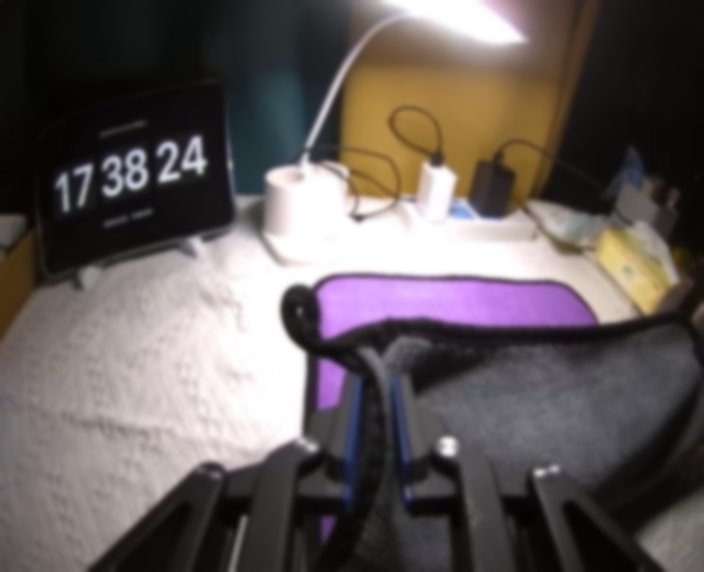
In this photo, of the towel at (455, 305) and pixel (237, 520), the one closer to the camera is pixel (237, 520).
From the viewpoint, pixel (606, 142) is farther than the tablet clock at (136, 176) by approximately 10.2 centimeters.
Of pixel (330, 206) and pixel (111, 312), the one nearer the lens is pixel (111, 312).
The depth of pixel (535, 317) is 27.7 centimeters.
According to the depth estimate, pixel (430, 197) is 34.4 centimeters from the camera.
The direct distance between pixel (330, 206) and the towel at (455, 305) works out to 16.7 centimeters.
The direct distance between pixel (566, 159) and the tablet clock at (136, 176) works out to 61.1 centimeters.
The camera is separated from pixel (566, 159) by 41.6 centimeters.
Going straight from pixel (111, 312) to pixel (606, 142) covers 73.3 centimeters.
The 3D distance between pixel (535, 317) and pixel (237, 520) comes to 30.2 centimeters.
